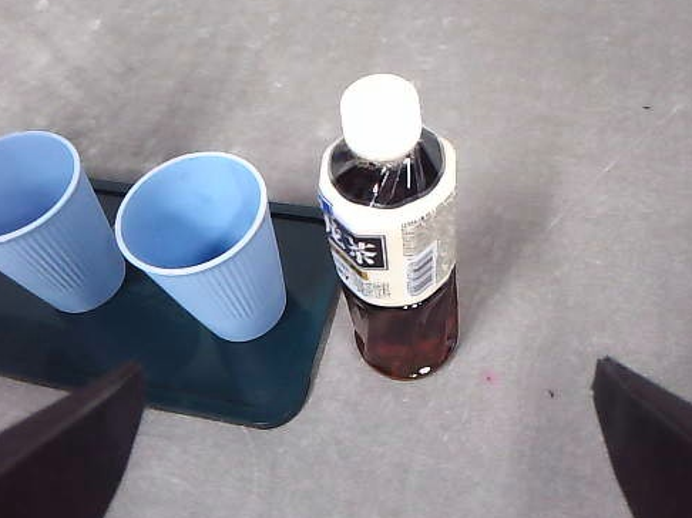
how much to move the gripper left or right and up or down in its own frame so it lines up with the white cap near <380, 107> To line the gripper up with the white cap near <380, 107> in its own frame, it should move 0.4 cm to the right and 2.6 cm up.
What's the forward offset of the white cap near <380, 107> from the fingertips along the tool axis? Still 14.3 cm.
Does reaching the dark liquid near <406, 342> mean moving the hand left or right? Right, that's it.
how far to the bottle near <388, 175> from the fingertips It's 14.4 cm.
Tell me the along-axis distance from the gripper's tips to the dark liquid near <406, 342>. I'd say 20.3 cm.
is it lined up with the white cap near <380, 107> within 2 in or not Yes
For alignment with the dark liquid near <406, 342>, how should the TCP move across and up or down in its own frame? Shift 2.0 cm to the right and 11.5 cm down.
